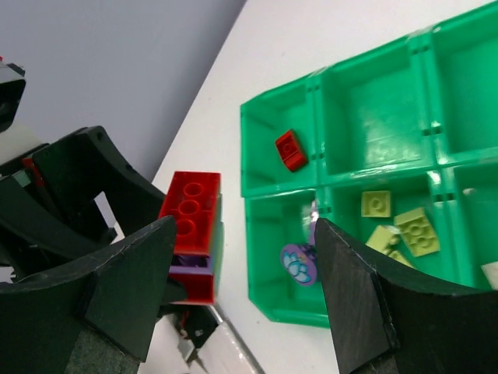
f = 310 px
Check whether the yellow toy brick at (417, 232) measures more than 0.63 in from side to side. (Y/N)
Y
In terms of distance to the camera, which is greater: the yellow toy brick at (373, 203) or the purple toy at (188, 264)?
the yellow toy brick
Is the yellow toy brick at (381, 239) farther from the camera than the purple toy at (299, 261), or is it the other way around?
the purple toy
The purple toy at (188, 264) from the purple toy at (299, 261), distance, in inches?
10.1 in
